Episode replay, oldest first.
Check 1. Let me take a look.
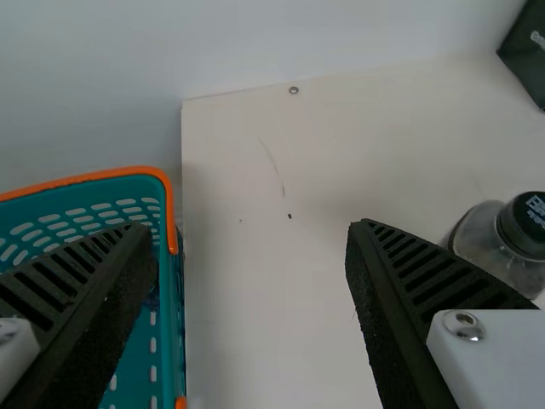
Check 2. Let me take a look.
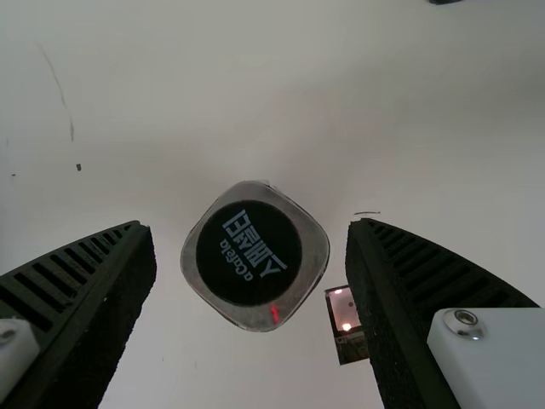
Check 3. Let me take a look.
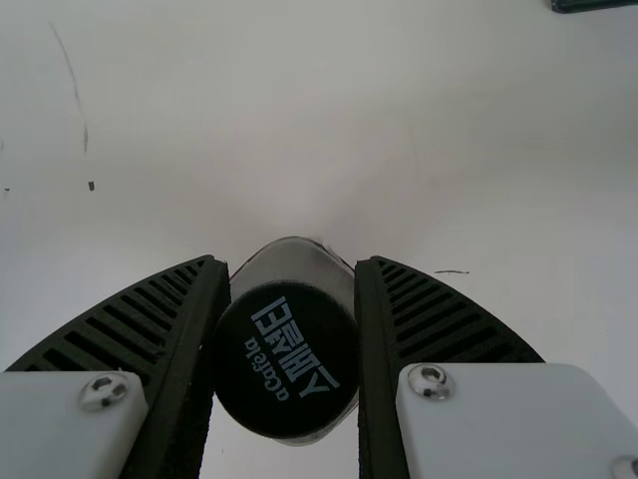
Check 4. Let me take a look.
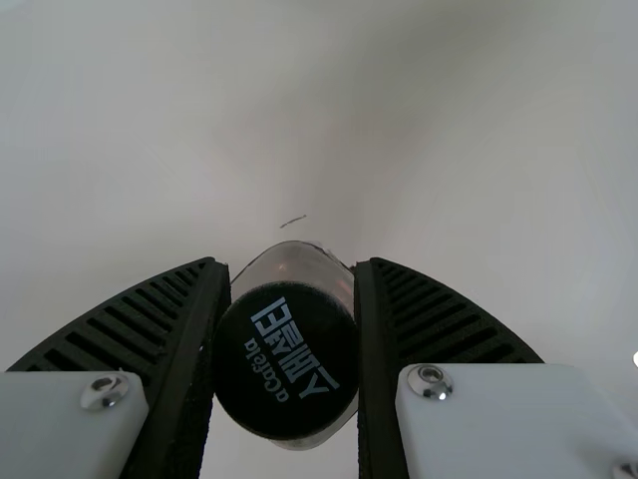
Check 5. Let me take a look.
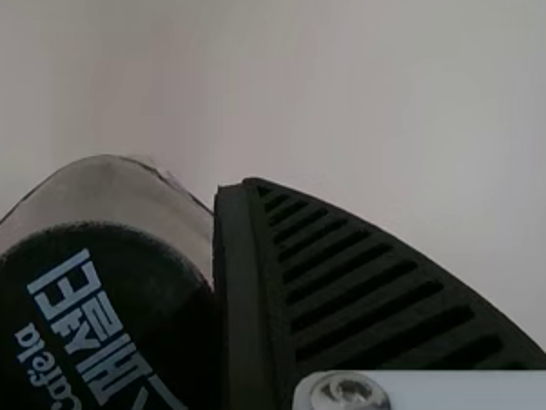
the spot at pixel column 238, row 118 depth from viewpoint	12.6in
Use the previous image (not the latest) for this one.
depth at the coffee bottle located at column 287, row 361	3.9in
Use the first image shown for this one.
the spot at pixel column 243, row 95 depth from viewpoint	19.7in
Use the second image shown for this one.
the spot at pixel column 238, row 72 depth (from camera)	12.2in
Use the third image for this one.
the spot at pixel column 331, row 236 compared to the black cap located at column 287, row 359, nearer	the black cap located at column 287, row 359
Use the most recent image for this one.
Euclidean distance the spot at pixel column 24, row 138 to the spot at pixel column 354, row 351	9.8in
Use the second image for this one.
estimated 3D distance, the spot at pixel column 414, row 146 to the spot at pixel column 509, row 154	3.4in
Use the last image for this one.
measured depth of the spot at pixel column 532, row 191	13.4in
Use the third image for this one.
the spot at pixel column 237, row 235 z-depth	10.5in
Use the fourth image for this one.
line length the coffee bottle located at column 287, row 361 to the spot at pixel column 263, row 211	8.9in
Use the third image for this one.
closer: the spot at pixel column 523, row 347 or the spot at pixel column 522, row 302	the spot at pixel column 523, row 347
